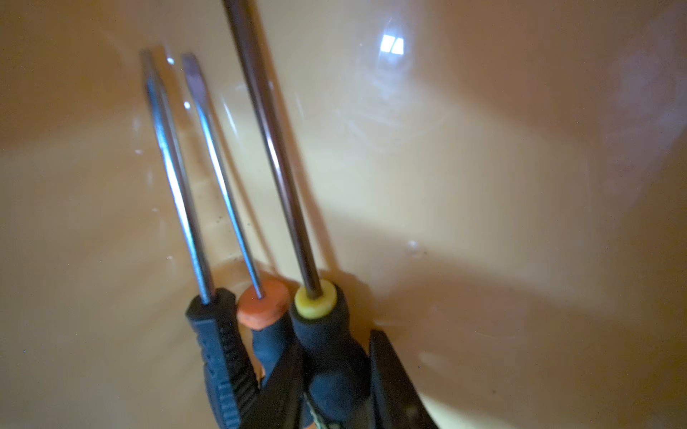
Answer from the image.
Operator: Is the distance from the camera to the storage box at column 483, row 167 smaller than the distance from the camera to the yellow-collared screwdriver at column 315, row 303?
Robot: Yes
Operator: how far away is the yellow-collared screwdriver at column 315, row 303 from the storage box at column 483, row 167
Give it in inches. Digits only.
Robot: 2.5
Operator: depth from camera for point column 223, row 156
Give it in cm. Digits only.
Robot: 7.8
